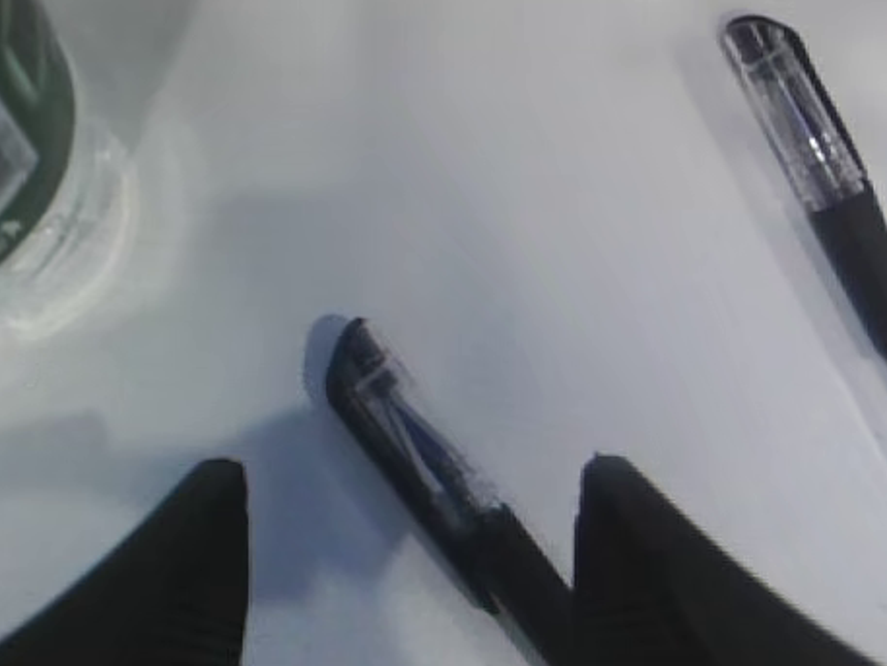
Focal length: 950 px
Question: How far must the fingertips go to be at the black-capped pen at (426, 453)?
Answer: Distance from the claw tips to the black-capped pen at (426, 453) is estimated at 0.036 m.

